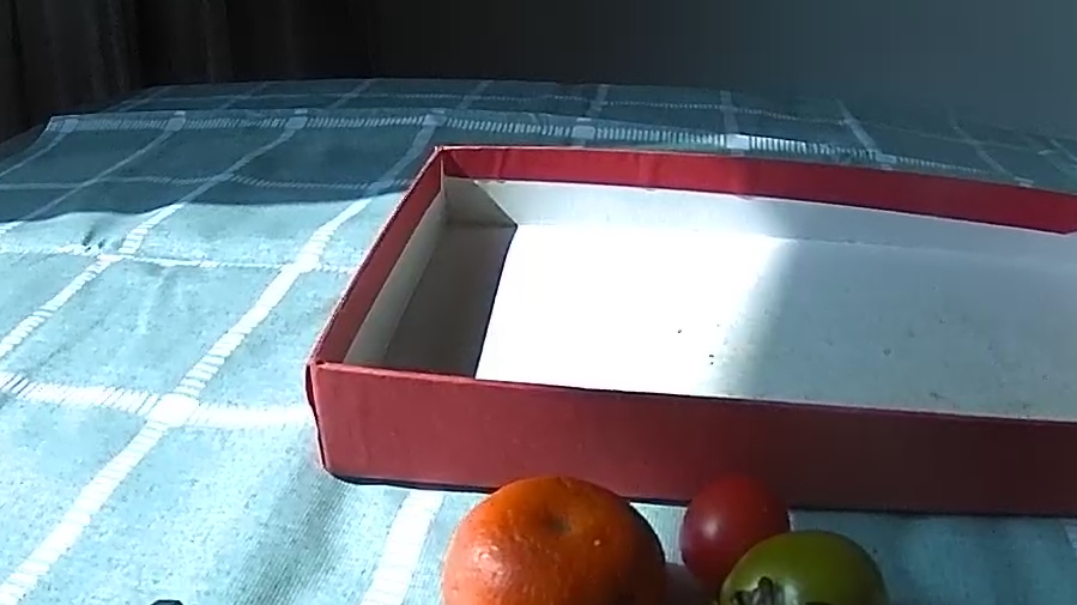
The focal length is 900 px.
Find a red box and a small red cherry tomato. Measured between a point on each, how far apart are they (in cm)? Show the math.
Red box: at (806, 445), depth ≈ 20.6 cm
Small red cherry tomato: at (734, 526), depth ≈ 18.9 cm
Difference across the image ≈ 2.8 cm
Depth difference = 20.6 - 18.9 = 1.7 cm
Straight-line distance = sqrt(difference across the image^2 + depth difference^2) = sqrt(2.8^2 + 1.7^2) = 3.3 cm
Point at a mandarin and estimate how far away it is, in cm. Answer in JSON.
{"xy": [555, 576], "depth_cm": 16.5}
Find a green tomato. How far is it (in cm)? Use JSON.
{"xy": [806, 582], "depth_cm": 16.1}
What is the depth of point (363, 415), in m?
0.220
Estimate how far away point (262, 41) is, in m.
1.151
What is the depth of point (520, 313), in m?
0.310
